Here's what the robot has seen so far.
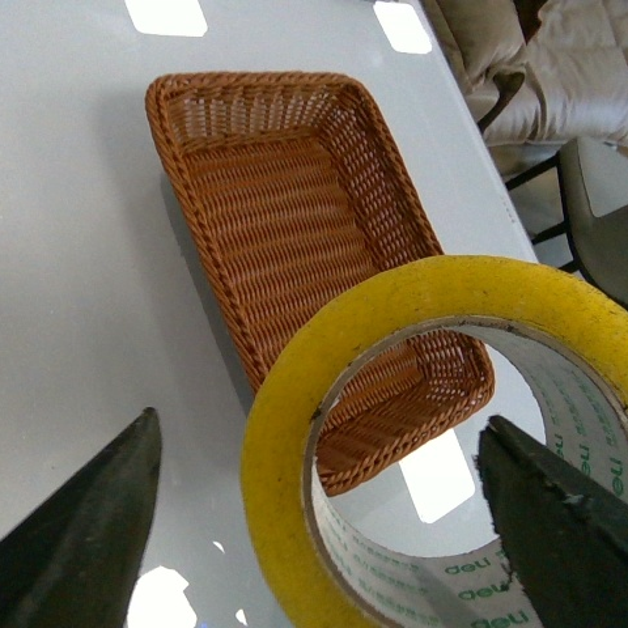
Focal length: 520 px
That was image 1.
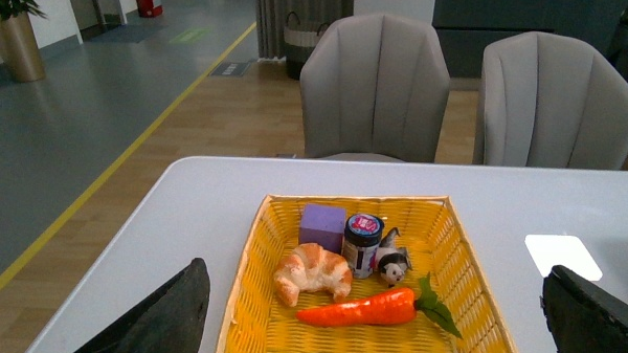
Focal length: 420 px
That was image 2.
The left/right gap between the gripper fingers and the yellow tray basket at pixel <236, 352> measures 103 millimeters to the left.
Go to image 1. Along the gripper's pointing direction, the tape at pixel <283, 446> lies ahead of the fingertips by 8 millimeters.
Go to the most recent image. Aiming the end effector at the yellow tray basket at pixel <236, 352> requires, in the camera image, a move down.
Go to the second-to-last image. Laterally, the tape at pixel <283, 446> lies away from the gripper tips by 6 millimeters to the left.
